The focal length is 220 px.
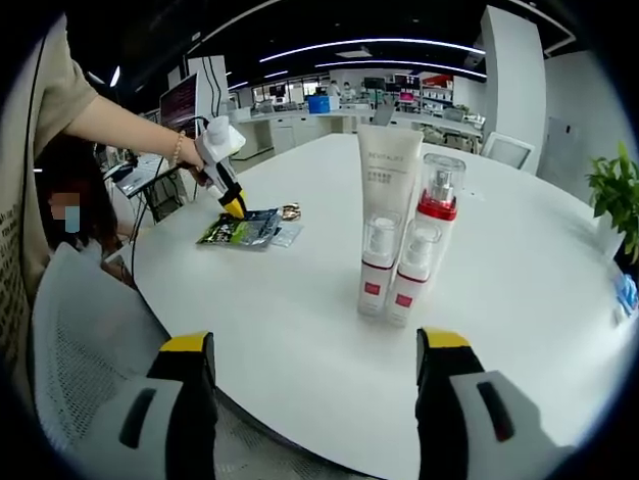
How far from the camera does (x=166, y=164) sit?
46.3 cm

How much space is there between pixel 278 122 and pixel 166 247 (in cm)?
279.6

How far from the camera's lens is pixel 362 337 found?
0.21 m

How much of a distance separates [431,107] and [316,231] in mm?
5099

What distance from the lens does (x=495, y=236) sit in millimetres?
310

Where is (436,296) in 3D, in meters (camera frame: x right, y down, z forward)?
(0.147, 0.071, 0.235)

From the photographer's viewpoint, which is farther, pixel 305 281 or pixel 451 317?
pixel 305 281

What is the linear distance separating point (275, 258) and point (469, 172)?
0.69 m

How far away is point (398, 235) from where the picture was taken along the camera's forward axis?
17.5 centimetres

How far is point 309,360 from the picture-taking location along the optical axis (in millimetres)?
192

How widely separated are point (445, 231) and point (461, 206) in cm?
31.8

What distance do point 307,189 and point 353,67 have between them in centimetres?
579.2

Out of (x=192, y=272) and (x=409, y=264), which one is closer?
(x=409, y=264)

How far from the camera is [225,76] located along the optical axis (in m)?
3.08

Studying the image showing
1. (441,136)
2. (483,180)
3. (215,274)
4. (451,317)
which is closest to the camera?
(451,317)

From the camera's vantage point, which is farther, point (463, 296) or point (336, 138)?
point (336, 138)

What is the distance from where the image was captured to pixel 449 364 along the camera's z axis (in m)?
0.07

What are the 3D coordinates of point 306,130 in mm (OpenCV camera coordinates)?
(-157, -1394, 2472)

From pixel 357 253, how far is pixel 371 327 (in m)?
0.12

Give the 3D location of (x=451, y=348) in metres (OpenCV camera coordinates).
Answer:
(0.062, 0.051, 0.077)

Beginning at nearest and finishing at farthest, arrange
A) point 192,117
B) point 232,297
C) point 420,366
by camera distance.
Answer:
point 420,366 → point 232,297 → point 192,117

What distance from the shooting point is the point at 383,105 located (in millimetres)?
1787

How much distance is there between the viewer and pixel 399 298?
0.591ft
